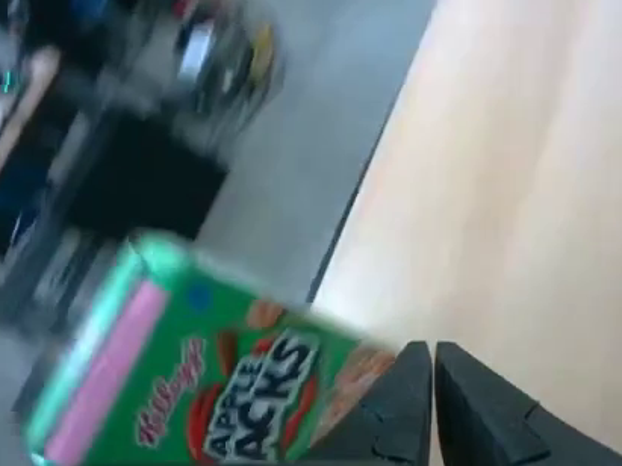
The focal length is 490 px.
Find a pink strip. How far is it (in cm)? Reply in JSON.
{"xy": [115, 357], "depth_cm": 13.3}
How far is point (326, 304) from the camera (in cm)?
27.0
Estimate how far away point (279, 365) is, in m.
0.17
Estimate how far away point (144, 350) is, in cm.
13.4
